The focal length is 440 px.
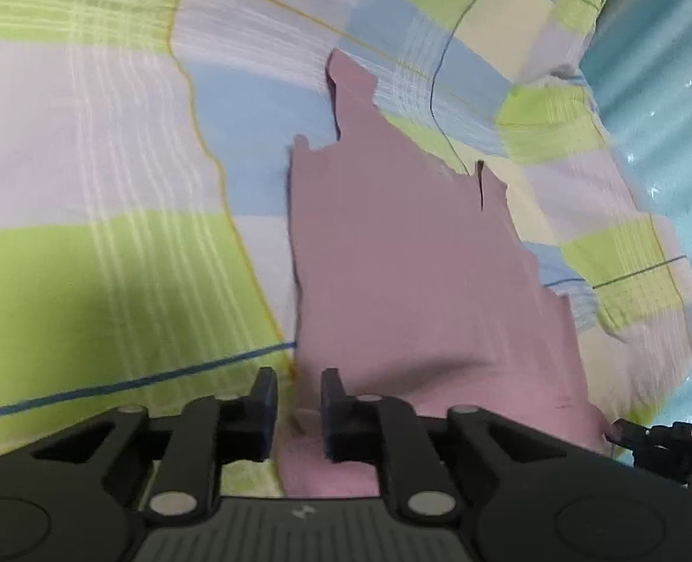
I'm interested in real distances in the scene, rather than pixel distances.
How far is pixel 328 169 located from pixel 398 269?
80mm

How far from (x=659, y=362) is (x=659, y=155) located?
39.8 centimetres

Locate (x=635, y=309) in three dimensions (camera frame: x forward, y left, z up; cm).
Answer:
(54.7, -43.1, -4.3)

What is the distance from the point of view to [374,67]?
431 millimetres

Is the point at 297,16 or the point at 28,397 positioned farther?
the point at 297,16

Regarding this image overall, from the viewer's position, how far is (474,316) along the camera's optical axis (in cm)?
29.0

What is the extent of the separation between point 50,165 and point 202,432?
144mm

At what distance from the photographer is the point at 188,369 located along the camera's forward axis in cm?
16.1

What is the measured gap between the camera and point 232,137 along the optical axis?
0.240 meters

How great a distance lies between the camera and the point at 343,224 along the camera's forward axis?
10.39 inches

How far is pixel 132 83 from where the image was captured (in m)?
0.204

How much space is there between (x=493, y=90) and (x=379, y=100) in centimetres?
26.5

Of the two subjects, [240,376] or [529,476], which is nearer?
[529,476]

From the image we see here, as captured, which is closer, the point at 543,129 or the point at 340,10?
the point at 340,10

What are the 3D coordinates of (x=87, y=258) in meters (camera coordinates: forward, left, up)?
(0.151, 0.101, 0.009)

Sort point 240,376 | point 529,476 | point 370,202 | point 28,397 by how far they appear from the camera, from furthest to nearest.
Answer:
point 370,202
point 240,376
point 28,397
point 529,476

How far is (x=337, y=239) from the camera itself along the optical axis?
0.831 ft

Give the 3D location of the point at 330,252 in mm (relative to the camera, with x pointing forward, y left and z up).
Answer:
(244, 9, 16)

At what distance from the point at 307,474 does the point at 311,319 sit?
3.08 inches

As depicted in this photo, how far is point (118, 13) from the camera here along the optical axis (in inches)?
8.45

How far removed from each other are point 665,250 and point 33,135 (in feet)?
2.448

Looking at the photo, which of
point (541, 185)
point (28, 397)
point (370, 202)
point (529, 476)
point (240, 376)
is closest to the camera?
point (529, 476)

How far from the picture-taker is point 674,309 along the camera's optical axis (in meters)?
0.529
